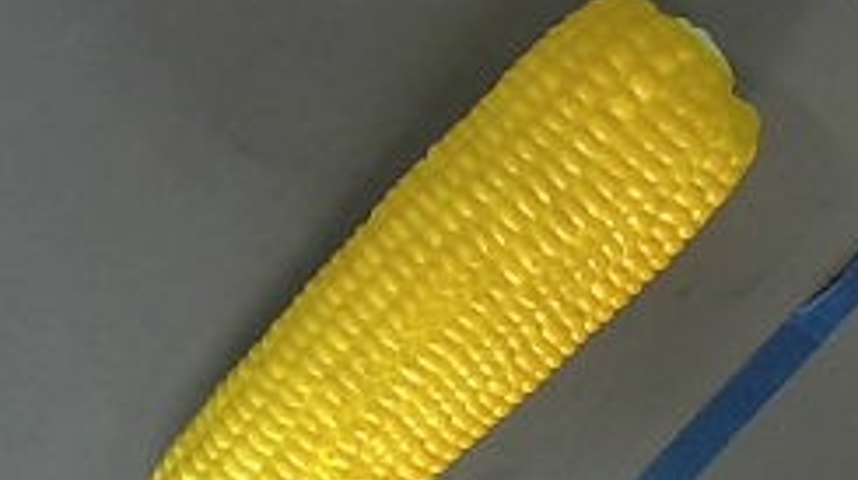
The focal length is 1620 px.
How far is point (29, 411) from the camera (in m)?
0.364
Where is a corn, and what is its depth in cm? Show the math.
Location: (611, 141)
Endpoints: (319, 272), (482, 435)
Apparent size = sqrt((482 - 319)**2 + (435 - 272)**2) = 231 px
True size ~ 4.8 cm
Distance = focal length * true size / apparent size = 1620 * 4.8 / 231 = 33.7 cm
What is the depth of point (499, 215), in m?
0.320
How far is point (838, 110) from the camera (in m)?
0.363
